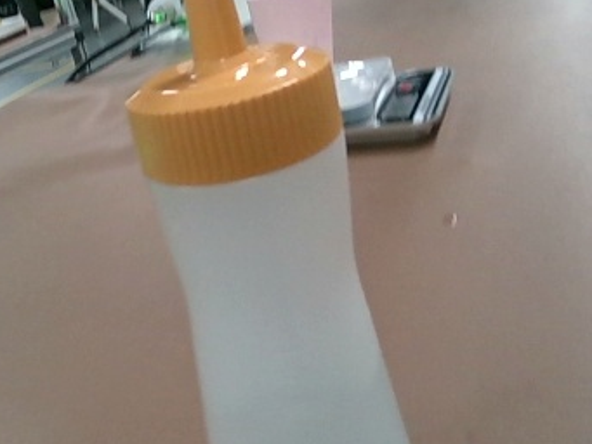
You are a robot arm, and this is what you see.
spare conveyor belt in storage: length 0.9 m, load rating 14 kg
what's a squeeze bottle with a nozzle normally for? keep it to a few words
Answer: Dispensing sauces or other liquids
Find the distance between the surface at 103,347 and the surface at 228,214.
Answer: 22.6 centimetres
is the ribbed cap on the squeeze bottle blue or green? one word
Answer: Orange
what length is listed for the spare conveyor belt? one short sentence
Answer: The spare conveyor belt is listed as 0.9 m long.
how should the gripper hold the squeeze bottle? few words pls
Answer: Gently around the body, kept upright
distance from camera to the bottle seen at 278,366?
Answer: 17.4 centimetres
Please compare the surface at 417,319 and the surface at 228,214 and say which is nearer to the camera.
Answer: the surface at 228,214
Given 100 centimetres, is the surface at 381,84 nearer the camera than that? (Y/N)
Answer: Y
